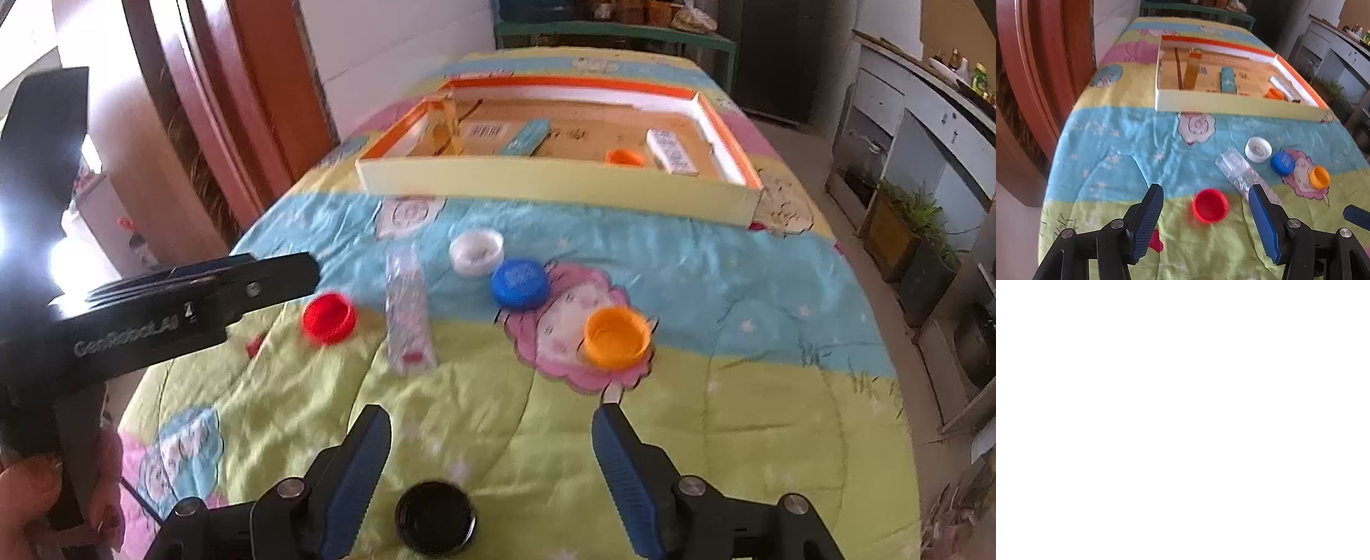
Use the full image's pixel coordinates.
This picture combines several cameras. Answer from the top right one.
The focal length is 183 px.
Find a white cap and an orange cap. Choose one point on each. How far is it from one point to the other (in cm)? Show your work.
White cap: at (1258, 149), depth: about 21.2 cm
Orange cap: at (1319, 177), depth: about 20.5 cm
Offset across the image: about 9.6 cm
Depth offset = 21.2 - 20.5 = 0.7 cm
Straight-line distance = sqrt(offset across the image^2 + depth offset^2) = sqrt(9.6^2 + 0.7^2) = 9.6 cm
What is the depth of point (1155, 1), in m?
0.911
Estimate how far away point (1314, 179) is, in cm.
19.5
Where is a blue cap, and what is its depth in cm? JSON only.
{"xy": [1282, 162], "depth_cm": 19.7}
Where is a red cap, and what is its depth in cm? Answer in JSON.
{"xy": [1210, 205], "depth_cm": 15.4}
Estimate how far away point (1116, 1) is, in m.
0.317
